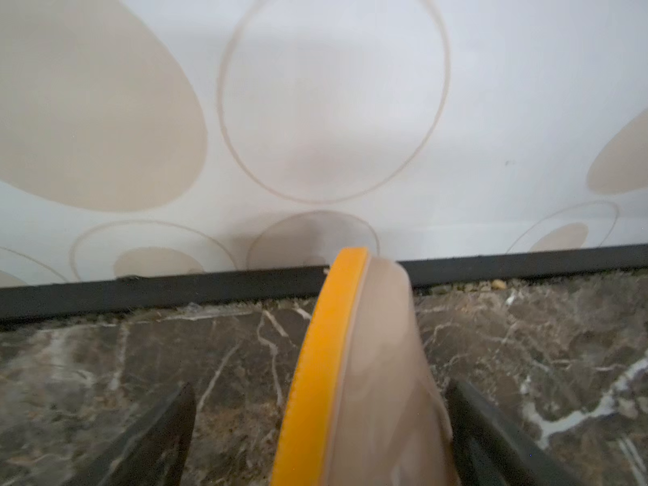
Where in the image can you see the back wall?
313,126
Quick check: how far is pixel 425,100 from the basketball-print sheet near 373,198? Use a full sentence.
I can't tell, because I don't see any basketball-print sheet.
What depth would a depth sensor at the camera report for pixel 219,154? Tell me briefly.
Somewhere near 13 centimeters.
